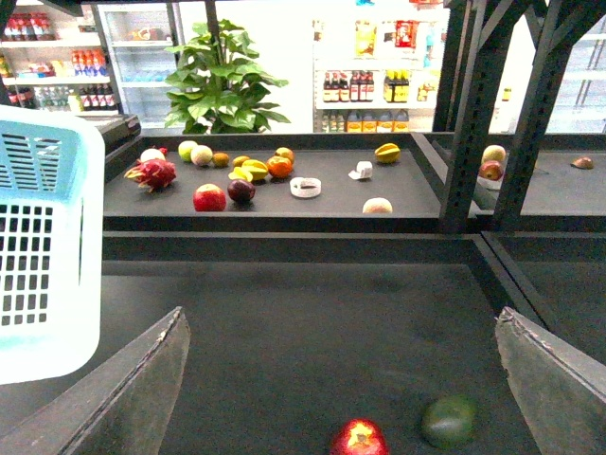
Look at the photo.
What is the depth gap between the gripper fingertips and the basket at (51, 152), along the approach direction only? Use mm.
About 330 millimeters along the axis.
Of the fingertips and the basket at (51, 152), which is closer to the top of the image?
The basket at (51, 152) is nearer the top of the image than the fingertips.
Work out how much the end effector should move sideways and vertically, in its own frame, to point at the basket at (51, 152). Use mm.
Shift 292 millimeters to the left and 62 millimeters down.
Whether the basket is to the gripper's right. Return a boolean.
False
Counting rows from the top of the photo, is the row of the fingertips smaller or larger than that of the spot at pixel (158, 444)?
The row number is smaller for the fingertips.
